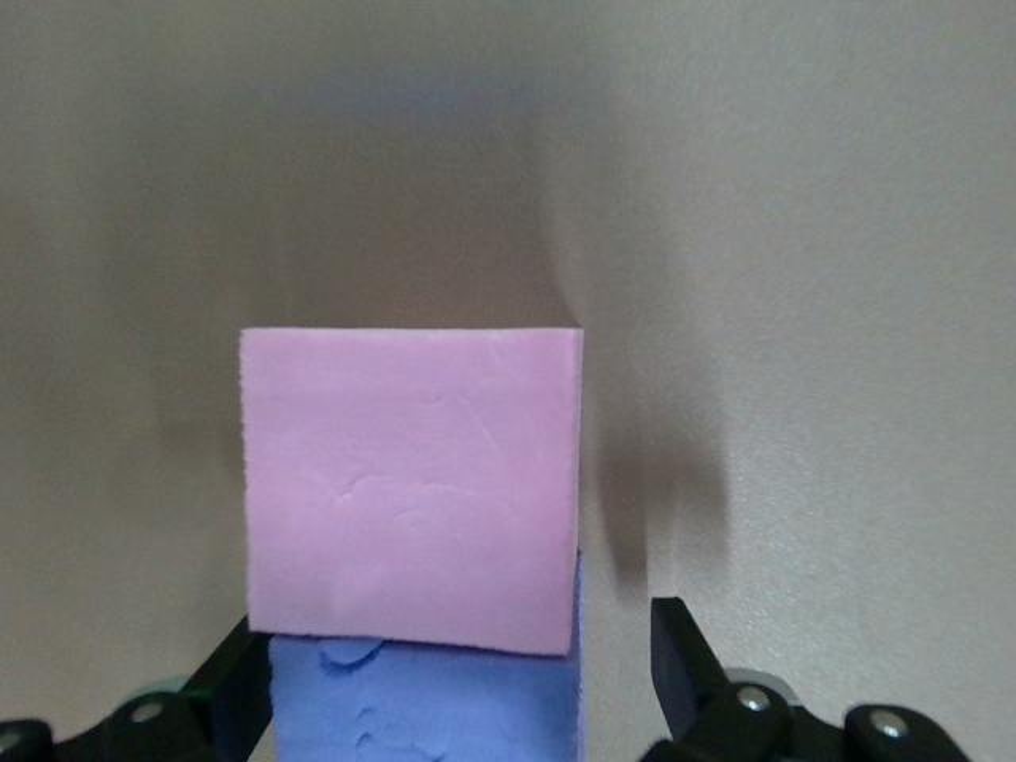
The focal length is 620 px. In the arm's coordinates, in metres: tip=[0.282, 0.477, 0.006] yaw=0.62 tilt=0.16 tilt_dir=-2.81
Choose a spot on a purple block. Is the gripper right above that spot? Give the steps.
Purple block: at (413, 488)
Where the gripper would land: (471, 607)
Gap right in the picture ≈ 0.001 m
Gap up in the picture ≈ 0.046 m
Picture right, in the arm's axes = (cos(yaw), sin(yaw)) = (cos(0.62), sin(0.62)) = (0.814, 0.581)
Picture up, in the arm's axes = (-sin(yaw), cos(yaw)) = (-0.581, 0.814)
Move = gap right · picture right + gap up · picture up = 0.001 · (0.814, 0.581) + 0.046 · (-0.581, 0.814) = (-0.026, 0.038) m
Target = tip + move = (0.282, 0.477) + (-0.026, 0.038) = (0.256, 0.515) m
Distance to move = √((-0.026)² + 0.038²) = 0.046 m
Lined up (within 0.02 m)? 0.046 ≥ 0.02, so no
